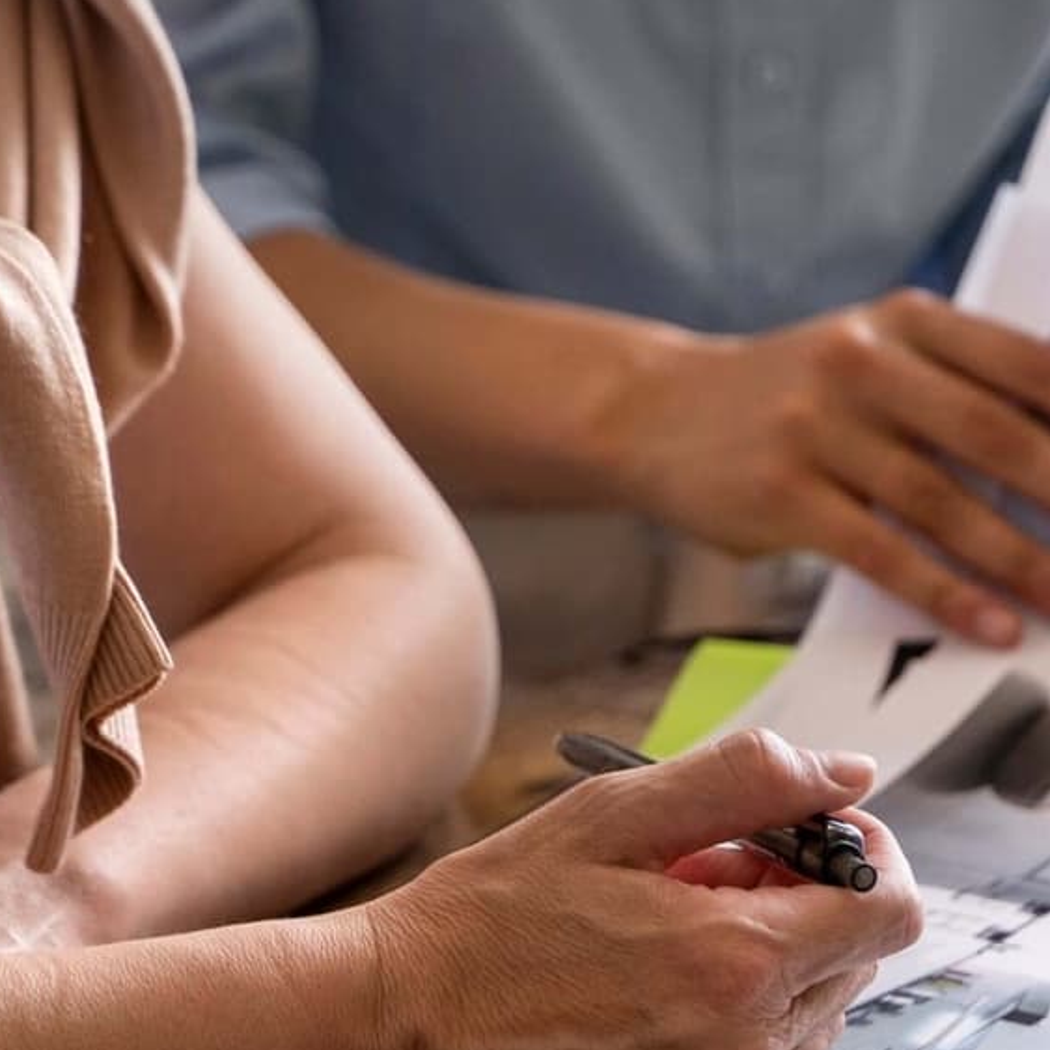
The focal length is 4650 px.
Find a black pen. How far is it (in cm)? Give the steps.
Position in the image: (778, 843)
Edge pixels: (558, 739), (877, 877)
Span in pixels = √((877 − 558)² + (877 − 739)²) = 348 px
True span ≈ 7.1 cm
Depth = focal length × true span ÷ span in pixels = 4650 × 7.1 ÷ 348 = 94.9 cm
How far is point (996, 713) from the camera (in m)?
1.19
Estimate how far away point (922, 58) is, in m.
1.56
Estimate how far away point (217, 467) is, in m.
1.20
